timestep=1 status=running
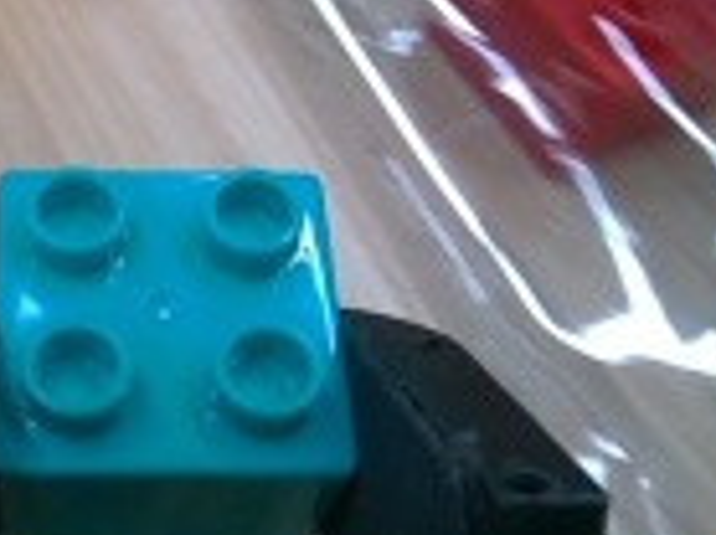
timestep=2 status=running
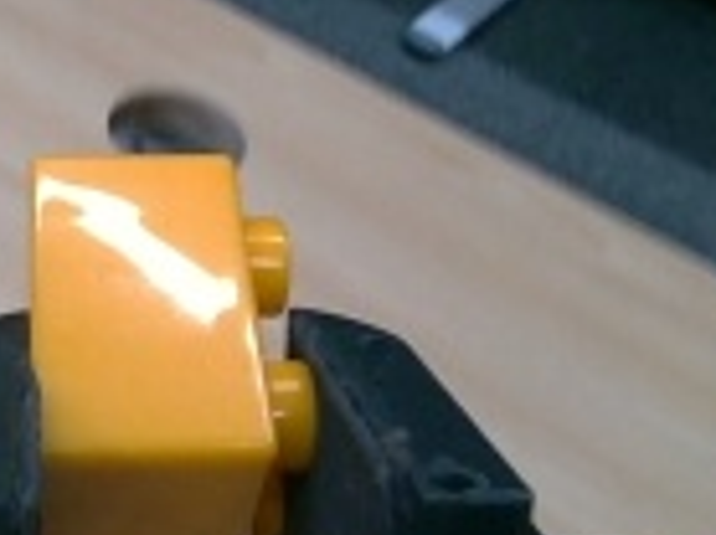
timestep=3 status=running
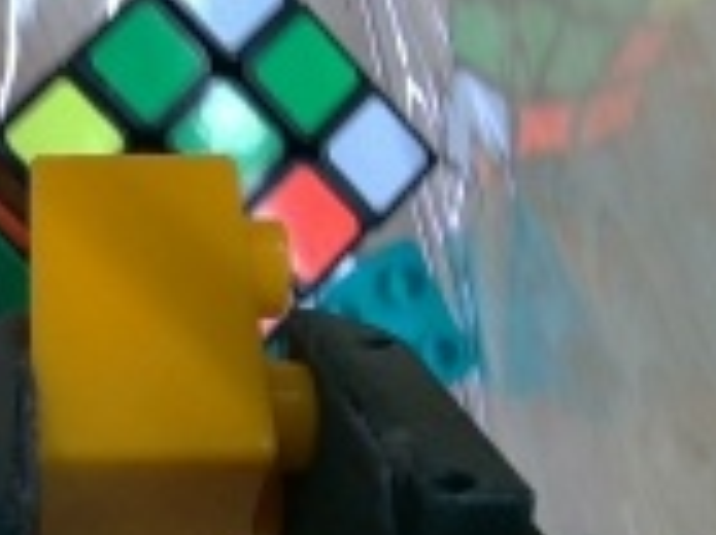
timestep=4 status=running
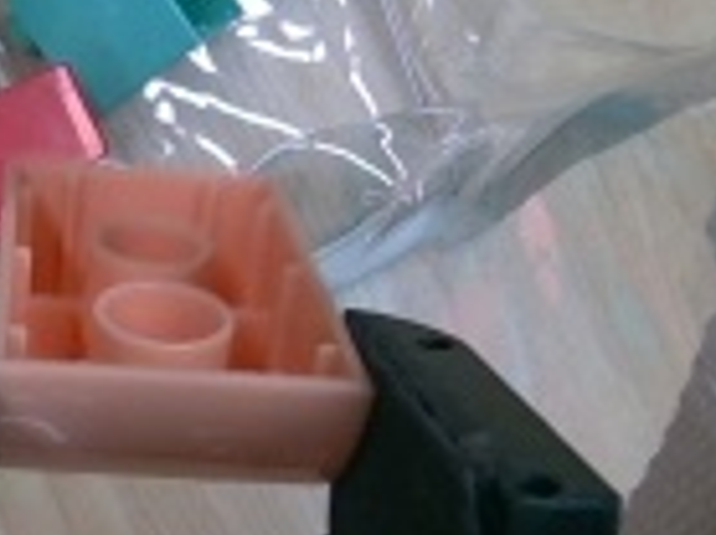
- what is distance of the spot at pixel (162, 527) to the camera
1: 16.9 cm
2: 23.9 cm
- 2
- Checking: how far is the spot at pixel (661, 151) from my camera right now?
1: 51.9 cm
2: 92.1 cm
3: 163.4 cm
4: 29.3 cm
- 4
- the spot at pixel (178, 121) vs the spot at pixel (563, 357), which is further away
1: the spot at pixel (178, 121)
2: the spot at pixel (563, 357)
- 2
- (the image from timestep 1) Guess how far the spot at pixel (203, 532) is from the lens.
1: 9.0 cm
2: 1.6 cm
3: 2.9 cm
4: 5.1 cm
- 1
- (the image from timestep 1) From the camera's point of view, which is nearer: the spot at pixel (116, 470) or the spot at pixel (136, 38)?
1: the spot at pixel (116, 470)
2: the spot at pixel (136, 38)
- 1
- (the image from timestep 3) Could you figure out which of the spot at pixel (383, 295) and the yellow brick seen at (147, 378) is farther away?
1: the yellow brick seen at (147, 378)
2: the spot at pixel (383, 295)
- 2
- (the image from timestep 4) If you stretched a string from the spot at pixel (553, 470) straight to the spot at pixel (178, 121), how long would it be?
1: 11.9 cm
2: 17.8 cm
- 2
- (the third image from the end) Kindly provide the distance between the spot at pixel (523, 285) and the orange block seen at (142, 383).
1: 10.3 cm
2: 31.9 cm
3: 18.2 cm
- 2
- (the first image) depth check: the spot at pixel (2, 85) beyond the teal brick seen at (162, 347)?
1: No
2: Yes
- 2
